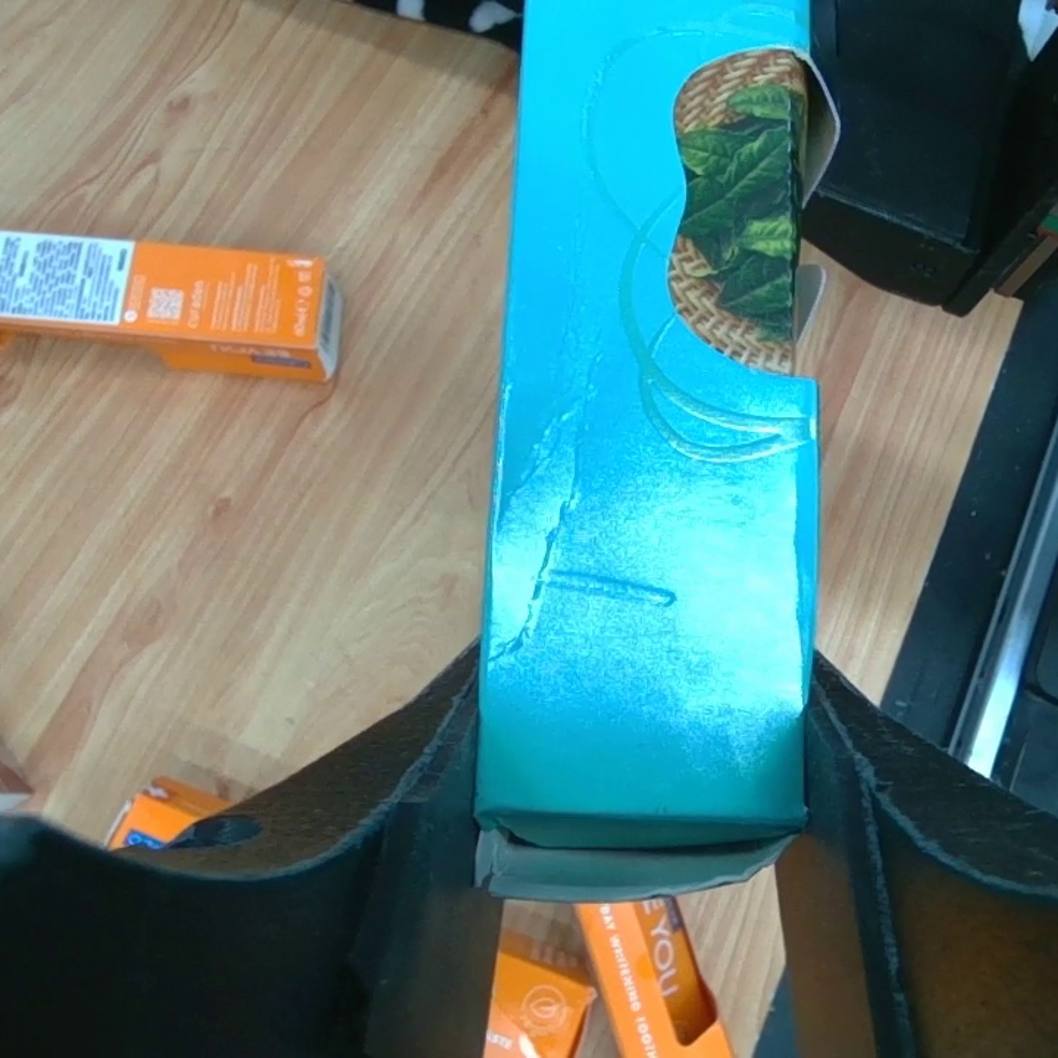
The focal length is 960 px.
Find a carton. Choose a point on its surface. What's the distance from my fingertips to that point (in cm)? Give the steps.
Where the fingertips would meet: pixel (648, 660), depth ~ 14.9 cm
Carton: pixel (650, 440), depth ~ 11.9 cm
Forward = object depth - fingertip depth = 11.9 - 14.9 = -3.0 cm
Right of the fingertips ~ 0.0 cm
Down from the fingertips ~ -3.1 cm
Distance = sqrt(forward**2 + right**2 + down**2) = sqrt((-3.0)**2 + 0.0**2 + (-3.1)**2) = 4.3 cm
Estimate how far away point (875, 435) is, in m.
0.403
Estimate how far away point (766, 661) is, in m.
0.114
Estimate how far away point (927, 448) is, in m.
0.405
